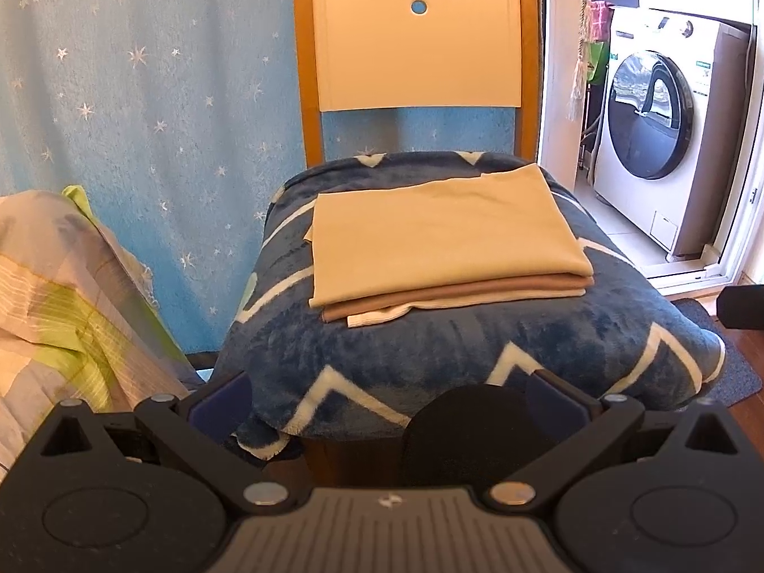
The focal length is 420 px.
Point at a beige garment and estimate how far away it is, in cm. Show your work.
Pixel: (496, 225)
Edges: (312, 248), (564, 220)
Apparent size = sqrt((564 - 312)^2 + (248 - 220)^2) = 254 px
Physical size: about 27.5 cm
Distance from the camera = focal length * physical size / apparent size = 420 * 27.5 / 254 = 45.5 cm
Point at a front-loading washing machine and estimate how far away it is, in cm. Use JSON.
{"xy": [675, 90], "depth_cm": 108.8}
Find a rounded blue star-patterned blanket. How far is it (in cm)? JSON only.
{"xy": [324, 380], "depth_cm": 34.7}
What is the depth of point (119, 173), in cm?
61.0
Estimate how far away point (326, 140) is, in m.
0.72
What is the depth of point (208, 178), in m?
0.69
